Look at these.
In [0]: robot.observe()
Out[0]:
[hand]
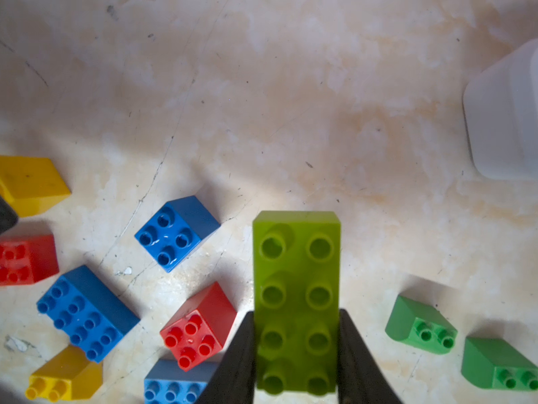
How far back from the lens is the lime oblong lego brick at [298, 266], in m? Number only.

0.077

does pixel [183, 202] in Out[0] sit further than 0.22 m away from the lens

No

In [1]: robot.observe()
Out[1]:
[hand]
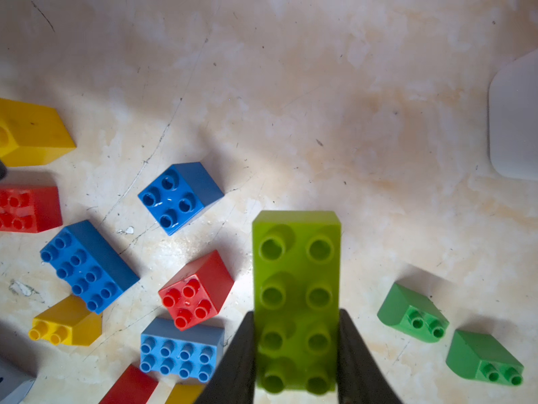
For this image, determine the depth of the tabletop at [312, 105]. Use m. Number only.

0.163

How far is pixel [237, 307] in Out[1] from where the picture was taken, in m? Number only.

0.202

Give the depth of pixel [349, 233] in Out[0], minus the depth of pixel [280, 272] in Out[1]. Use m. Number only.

0.096

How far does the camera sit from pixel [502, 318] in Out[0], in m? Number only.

0.169

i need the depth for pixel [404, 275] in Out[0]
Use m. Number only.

0.174

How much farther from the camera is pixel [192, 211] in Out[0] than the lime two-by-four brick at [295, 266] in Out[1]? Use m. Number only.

0.087

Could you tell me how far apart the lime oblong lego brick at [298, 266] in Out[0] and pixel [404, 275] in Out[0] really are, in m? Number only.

0.143

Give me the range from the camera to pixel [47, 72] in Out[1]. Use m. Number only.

0.185

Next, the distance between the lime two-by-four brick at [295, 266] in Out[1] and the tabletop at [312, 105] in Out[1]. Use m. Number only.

0.124

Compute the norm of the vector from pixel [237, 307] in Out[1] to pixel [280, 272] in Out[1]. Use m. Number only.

0.142

